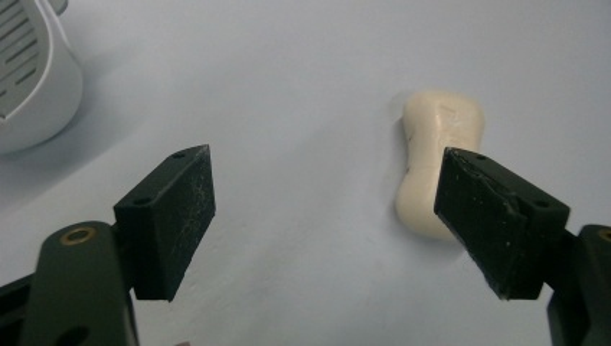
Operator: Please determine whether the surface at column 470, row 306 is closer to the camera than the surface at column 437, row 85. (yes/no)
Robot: yes
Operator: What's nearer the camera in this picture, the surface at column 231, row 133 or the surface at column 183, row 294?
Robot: the surface at column 183, row 294
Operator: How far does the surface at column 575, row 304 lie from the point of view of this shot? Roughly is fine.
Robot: 6 centimeters
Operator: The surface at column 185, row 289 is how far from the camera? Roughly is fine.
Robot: 17 centimeters
